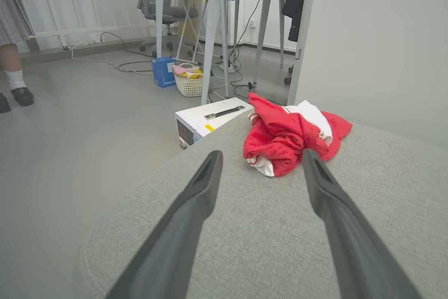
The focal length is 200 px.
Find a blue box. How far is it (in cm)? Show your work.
Pixel: (163, 63)
Opposite edges: (163, 57), (164, 87)
Apparent size = √((164 − 163)² + (87 − 57)²) = 30 px
True size ≈ 20.4 cm
Depth = focal length × true size ÷ apparent size = 200 × 20.4 ÷ 30 = 136.0 cm
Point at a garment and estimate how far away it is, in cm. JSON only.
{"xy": [283, 134], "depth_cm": 29.4}
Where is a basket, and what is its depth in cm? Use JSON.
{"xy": [189, 85], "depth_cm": 131.9}
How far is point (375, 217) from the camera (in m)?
0.241
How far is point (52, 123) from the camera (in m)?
1.019
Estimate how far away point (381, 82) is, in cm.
59.0
